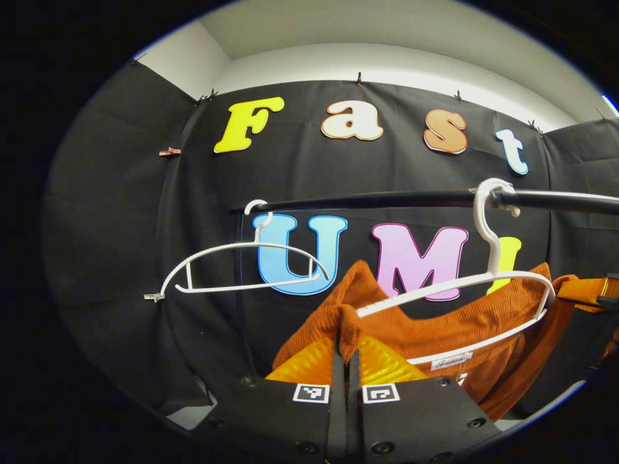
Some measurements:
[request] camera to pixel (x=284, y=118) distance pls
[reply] 734 mm
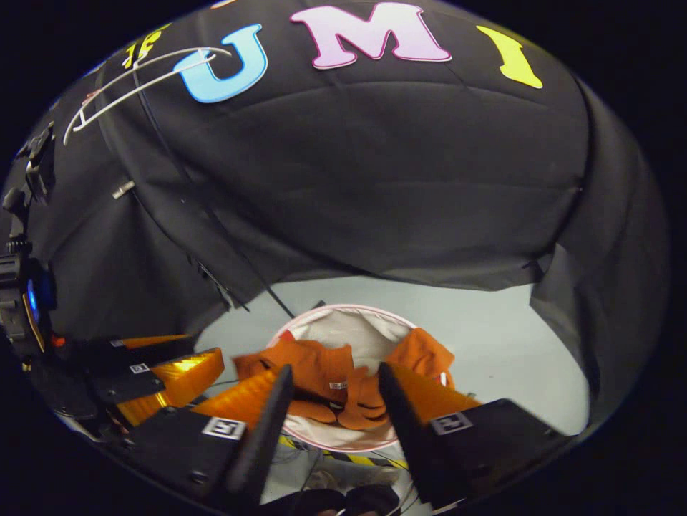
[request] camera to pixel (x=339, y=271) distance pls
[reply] 1173 mm
